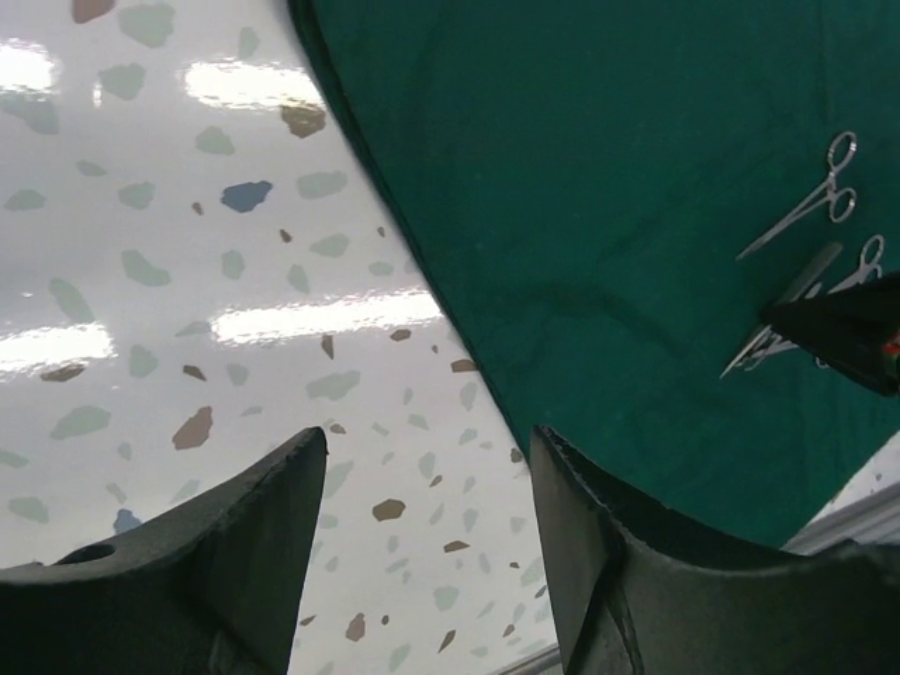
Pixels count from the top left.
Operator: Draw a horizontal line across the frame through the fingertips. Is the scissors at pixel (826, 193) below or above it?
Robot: Above.
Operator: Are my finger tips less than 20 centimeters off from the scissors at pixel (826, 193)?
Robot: No.
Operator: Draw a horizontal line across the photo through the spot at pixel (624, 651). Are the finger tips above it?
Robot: Yes.
